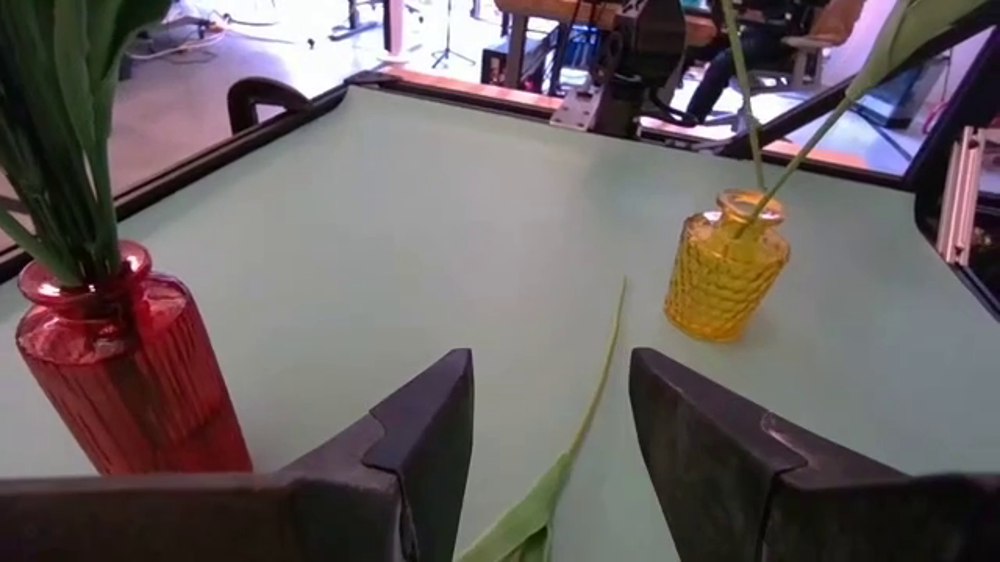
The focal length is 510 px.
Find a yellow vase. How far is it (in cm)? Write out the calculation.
Location: (730, 263)
Endpoints: (711, 339), (748, 192)
Span in the image = sqrt((748 - 711)^2 + (339 - 192)^2) = 152 px
True span ≈ 10.6 cm
Distance = focal length * true span / span in the image = 510 * 10.6 / 152 = 35.6 cm
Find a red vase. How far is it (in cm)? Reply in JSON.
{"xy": [113, 341], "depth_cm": 16.8}
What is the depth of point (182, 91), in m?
2.748
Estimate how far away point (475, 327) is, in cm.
35.5
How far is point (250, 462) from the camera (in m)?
0.252
